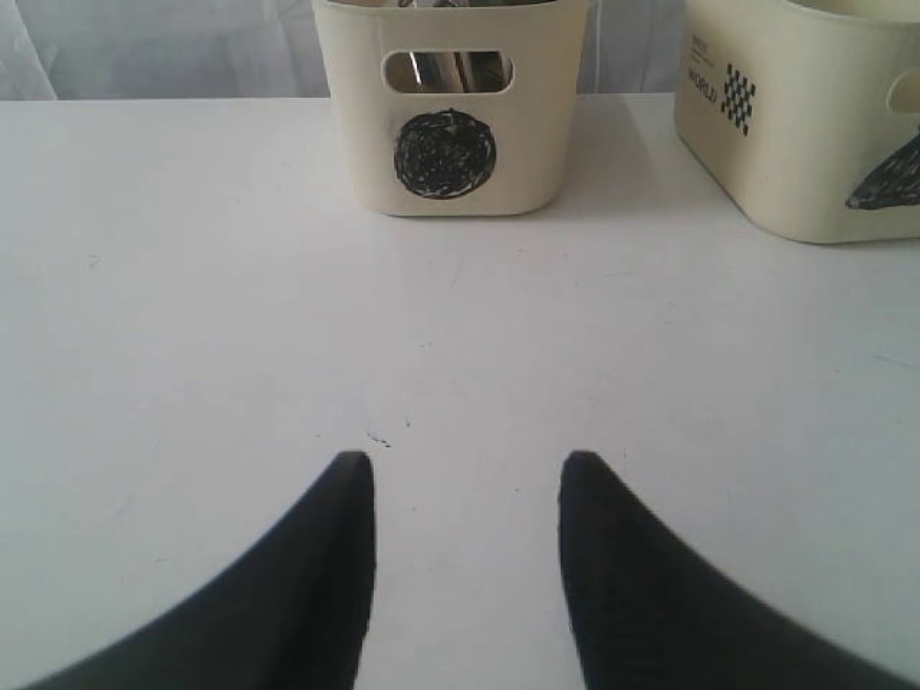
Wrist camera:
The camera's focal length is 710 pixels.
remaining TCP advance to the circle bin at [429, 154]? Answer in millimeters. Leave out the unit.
367
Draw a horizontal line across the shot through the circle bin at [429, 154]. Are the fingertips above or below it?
below
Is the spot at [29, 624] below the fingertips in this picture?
yes
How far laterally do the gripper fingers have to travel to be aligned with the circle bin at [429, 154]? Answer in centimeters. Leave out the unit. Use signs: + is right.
-2.1
